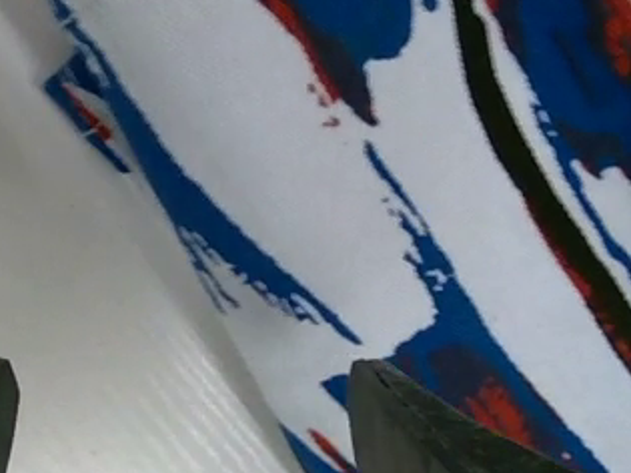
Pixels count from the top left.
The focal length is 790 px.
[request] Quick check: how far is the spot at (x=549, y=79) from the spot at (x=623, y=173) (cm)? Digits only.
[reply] 3.3
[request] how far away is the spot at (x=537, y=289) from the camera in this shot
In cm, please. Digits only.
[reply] 21.9
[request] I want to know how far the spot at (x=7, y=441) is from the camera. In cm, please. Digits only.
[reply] 13.8
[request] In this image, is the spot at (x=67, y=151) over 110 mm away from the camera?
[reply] Yes
